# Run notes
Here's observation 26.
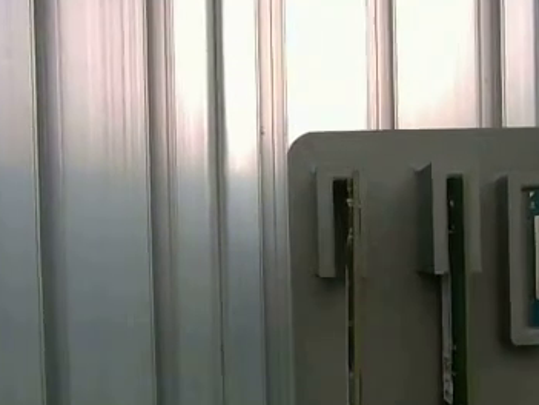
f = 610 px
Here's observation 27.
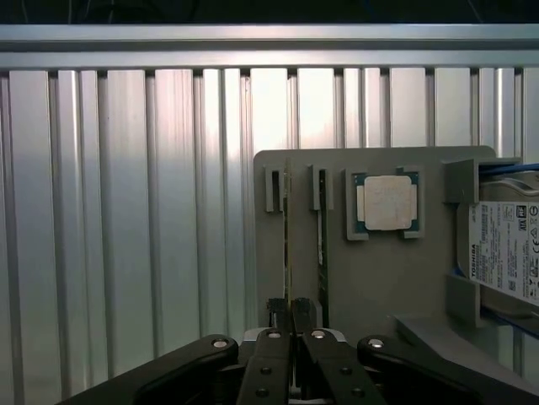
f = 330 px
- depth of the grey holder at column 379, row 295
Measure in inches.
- 11.0 in
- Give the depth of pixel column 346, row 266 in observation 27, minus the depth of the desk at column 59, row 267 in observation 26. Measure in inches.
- 2.1 in
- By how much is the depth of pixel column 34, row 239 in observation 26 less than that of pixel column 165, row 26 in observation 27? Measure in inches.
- 2.0 in
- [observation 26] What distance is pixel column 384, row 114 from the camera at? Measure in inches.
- 8.7 in
